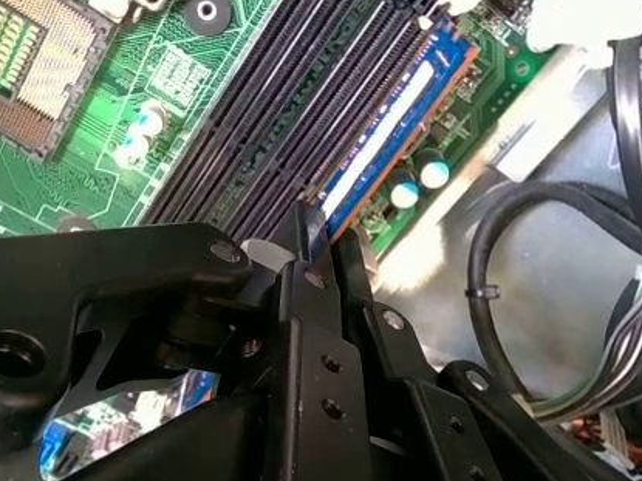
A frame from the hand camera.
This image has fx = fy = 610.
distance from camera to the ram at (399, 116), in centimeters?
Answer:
Roughly 16.2 cm
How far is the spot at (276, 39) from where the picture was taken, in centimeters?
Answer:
Roughly 15.3 cm
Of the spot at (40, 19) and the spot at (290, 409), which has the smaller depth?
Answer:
The spot at (290, 409)
